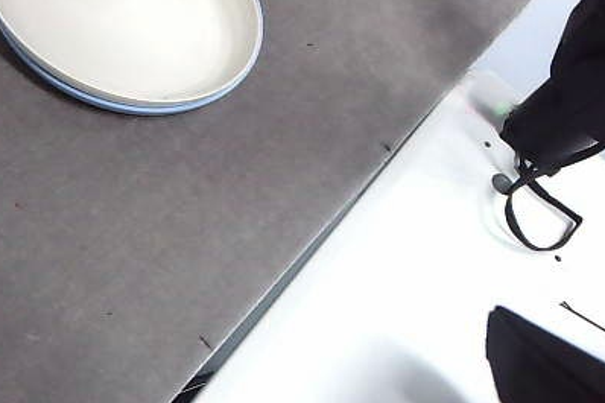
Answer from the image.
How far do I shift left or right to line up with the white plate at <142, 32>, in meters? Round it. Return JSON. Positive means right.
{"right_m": -0.07}
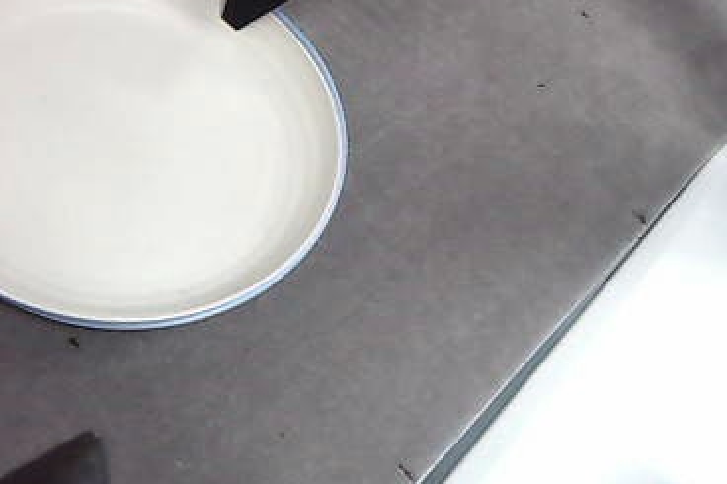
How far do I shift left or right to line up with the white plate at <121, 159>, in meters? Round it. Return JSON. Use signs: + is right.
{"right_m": -0.16}
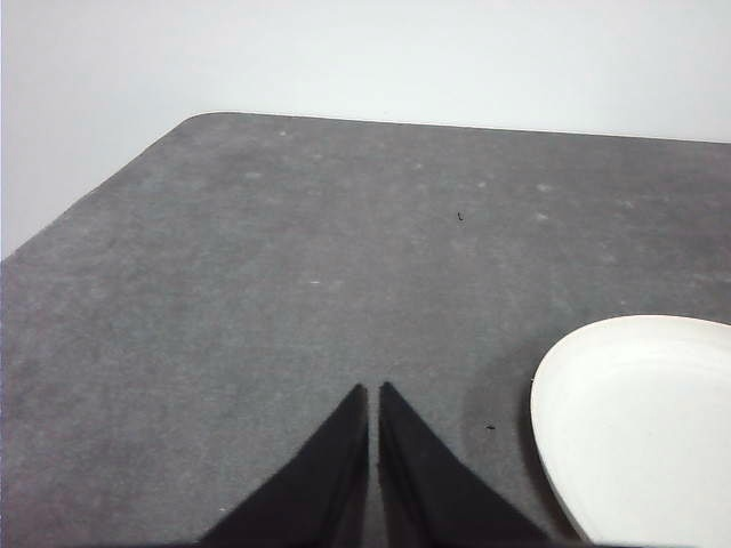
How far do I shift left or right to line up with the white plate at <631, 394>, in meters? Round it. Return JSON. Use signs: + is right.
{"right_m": 0.15}
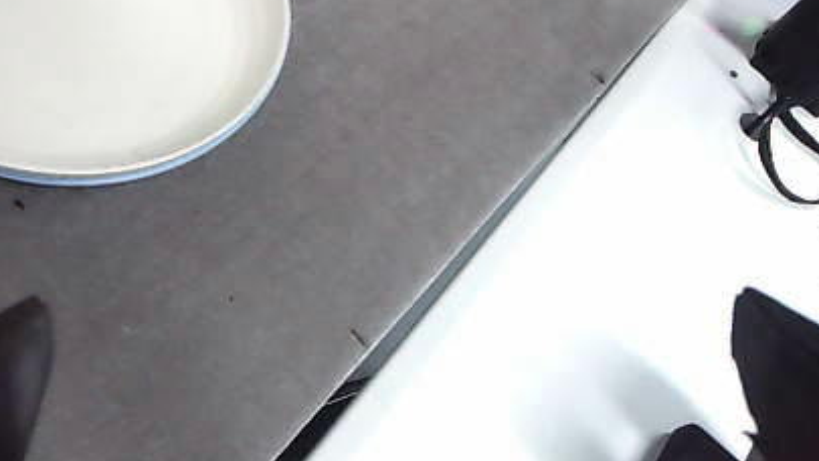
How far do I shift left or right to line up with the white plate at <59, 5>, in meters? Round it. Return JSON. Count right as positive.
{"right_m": -0.16}
